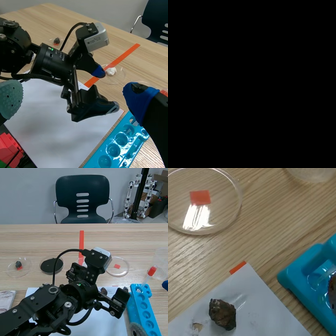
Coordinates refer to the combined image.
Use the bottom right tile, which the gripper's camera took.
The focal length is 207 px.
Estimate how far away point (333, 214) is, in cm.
23.2
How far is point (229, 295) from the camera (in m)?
0.183
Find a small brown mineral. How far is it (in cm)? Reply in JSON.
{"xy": [223, 314], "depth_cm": 15.7}
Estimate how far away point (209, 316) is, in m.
0.175
